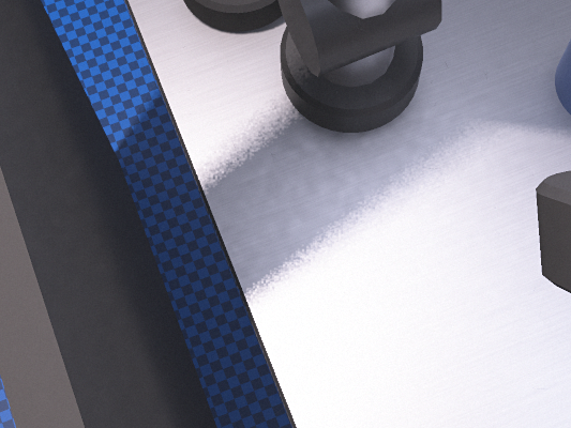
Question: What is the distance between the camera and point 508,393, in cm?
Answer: About 66.5 centimetres.

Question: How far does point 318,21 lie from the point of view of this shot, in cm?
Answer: Somewhere near 60.1 centimetres.

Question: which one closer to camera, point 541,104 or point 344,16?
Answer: I'd say point 344,16.

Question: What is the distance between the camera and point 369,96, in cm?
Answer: Looks like 69.5 centimetres.

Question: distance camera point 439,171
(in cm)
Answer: Approximately 71.4 centimetres.

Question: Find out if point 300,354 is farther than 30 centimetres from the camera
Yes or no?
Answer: yes

